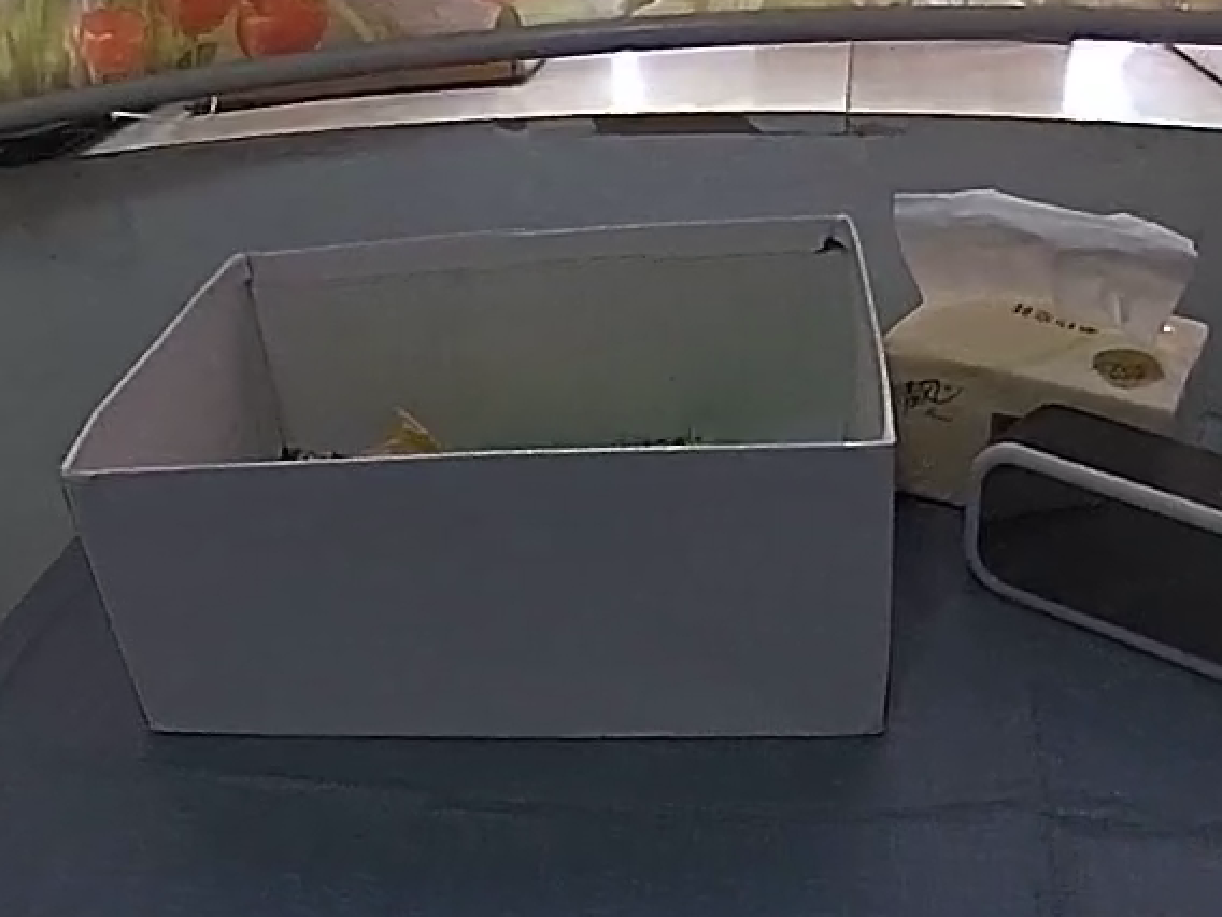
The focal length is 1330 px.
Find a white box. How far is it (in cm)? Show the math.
Location: (644, 519)
Opposite edges: (63, 476), (891, 476)
Span in pixels = 891 − 63 = 828 px
True span ≈ 28.1 cm
Distance from the camera = focal length × true span / span in pixels = 1330 × 28.1 / 828 = 45.1 cm
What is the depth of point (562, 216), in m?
0.748
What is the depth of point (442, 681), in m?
0.474
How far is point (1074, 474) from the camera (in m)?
0.466
